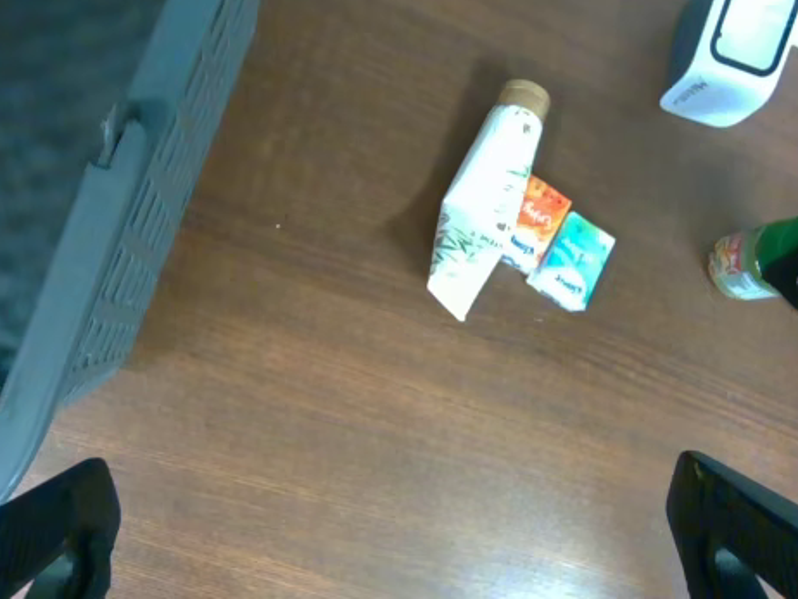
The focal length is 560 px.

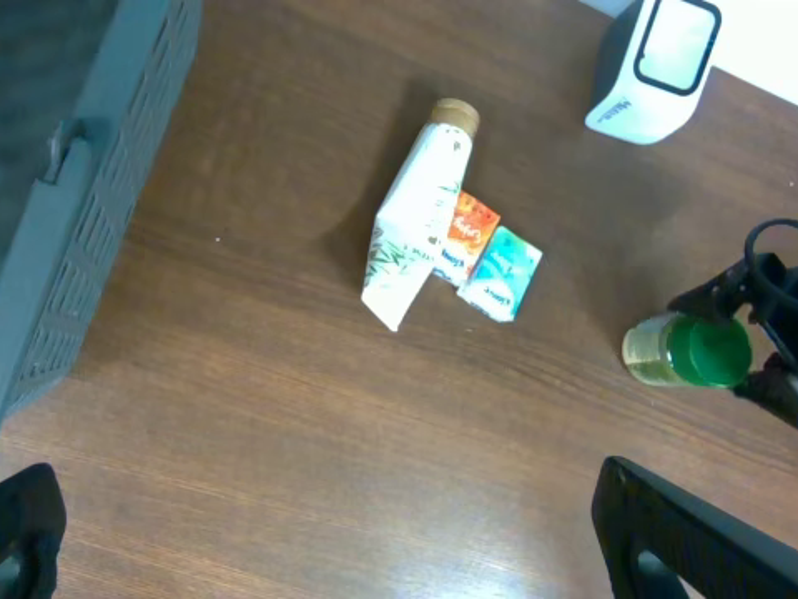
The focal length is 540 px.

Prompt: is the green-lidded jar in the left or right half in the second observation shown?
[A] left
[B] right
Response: [B]

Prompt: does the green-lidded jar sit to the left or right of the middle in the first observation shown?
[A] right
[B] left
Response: [A]

